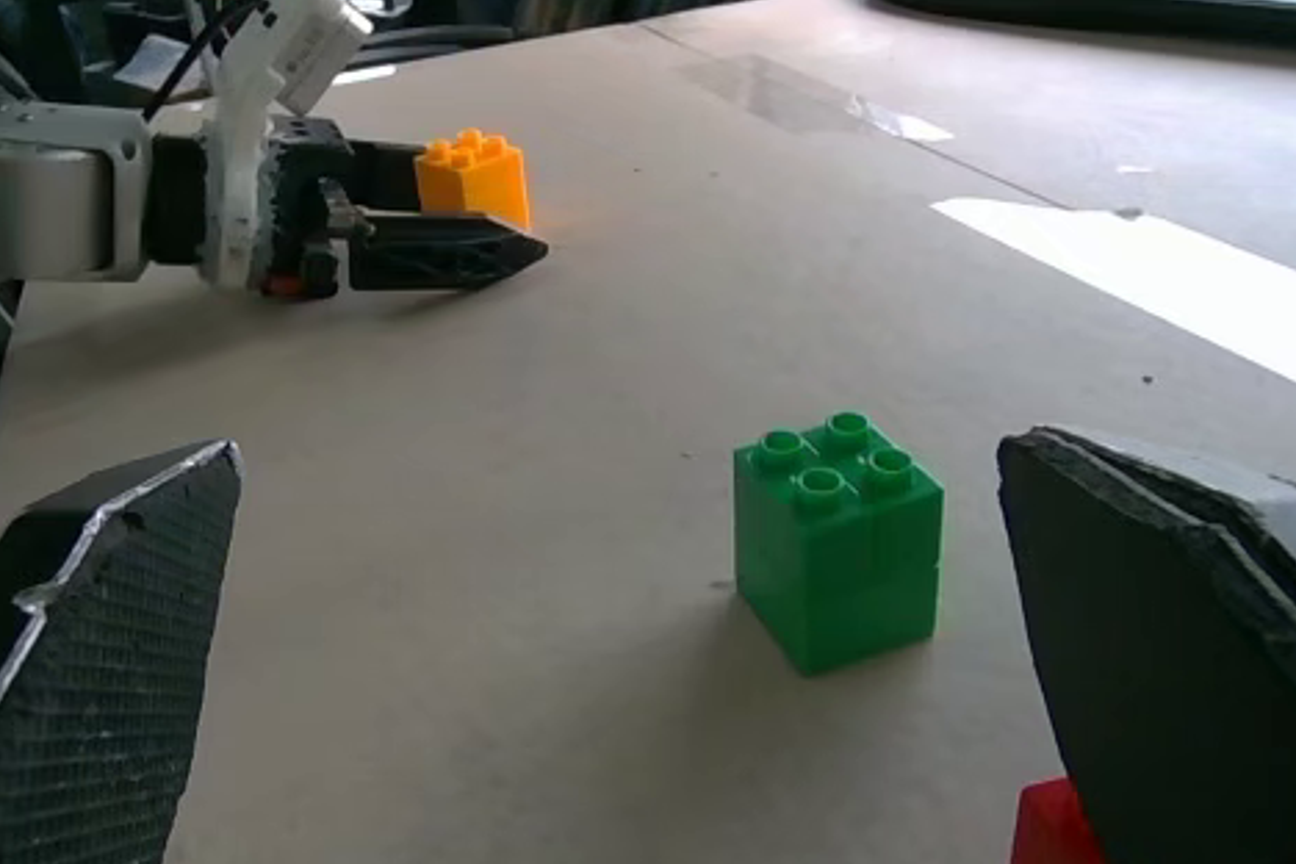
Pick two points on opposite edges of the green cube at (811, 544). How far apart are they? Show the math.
Real span ≈ 4.3 cm
Opposite edges: (732, 544), (940, 544)
Span in pixels = 940 - 732 = 208 px
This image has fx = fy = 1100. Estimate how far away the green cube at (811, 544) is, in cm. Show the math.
Distance from the camera = focal length × real span / span in pixels = 1100 × 4.3 / 208 = 22.7 cm
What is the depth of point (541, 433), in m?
0.317
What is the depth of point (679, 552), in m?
0.263
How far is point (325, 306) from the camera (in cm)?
41.4
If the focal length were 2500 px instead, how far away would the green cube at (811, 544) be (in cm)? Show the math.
Distance from the camera = focal length × real span / span in pixels = 2500 × 4.3 / 208 = 51.7 cm
